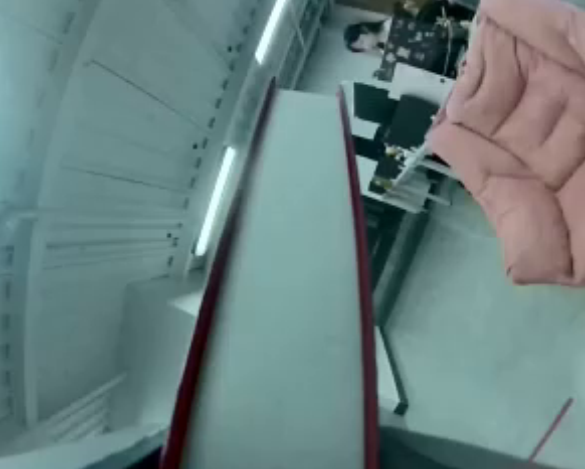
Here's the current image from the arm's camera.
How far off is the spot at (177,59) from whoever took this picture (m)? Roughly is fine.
The camera is 2.2 m from the spot at (177,59).
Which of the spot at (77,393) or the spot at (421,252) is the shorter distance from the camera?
the spot at (77,393)
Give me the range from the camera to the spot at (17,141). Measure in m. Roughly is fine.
Approximately 1.2 m.
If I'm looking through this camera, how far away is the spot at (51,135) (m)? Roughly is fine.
It's roughly 1.3 m from the lens.
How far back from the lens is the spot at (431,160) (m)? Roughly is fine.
Somewhere near 2.3 m.
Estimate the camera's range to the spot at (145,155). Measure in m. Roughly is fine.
About 2.3 m from the camera.
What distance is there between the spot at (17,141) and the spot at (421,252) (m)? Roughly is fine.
Somewhere around 4.3 m.
